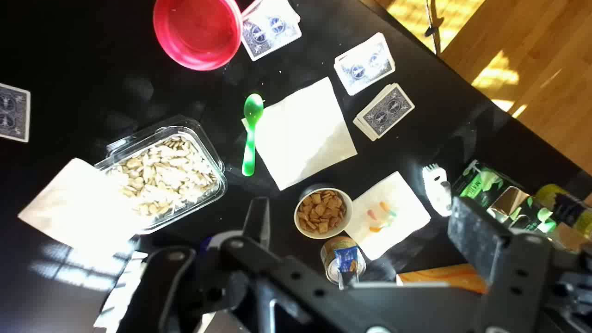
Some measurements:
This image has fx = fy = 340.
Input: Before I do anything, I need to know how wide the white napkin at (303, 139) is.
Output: 16.7 centimeters
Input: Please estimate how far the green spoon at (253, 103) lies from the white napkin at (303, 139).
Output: 11.4 centimeters
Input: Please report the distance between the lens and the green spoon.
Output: 56.9 centimeters
